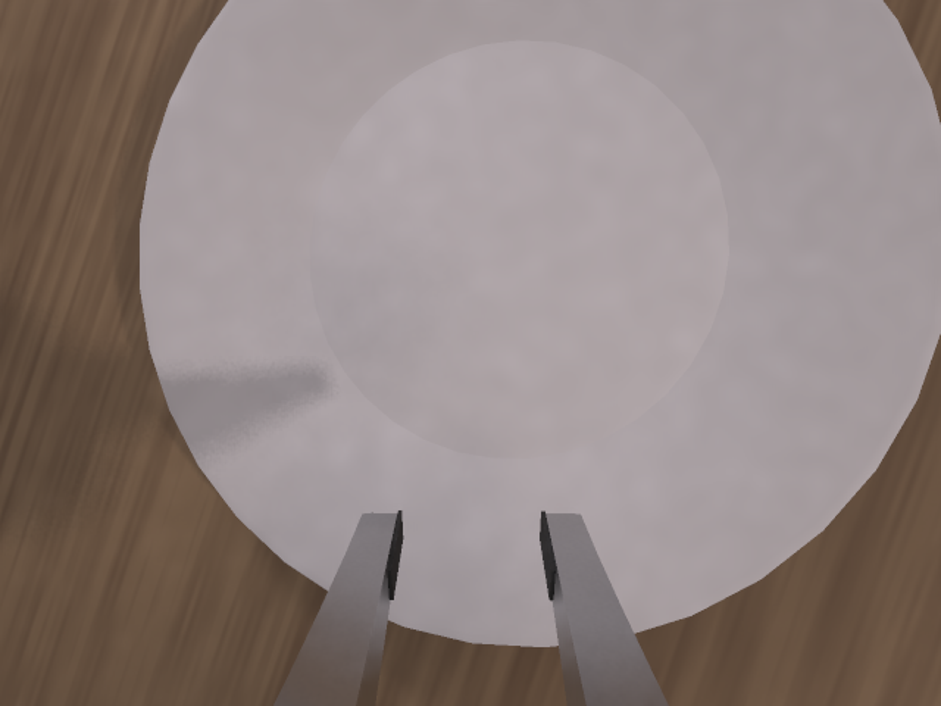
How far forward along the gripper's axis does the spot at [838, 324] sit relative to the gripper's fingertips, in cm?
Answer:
6.4 centimeters
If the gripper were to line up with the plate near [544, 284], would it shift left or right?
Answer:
right
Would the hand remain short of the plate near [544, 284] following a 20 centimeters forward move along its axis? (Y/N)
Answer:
N
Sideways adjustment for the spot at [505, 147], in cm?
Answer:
right by 1.1 centimeters
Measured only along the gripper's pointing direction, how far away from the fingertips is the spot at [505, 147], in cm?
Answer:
11.6 centimeters
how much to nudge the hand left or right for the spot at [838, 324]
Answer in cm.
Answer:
right by 10.6 centimeters
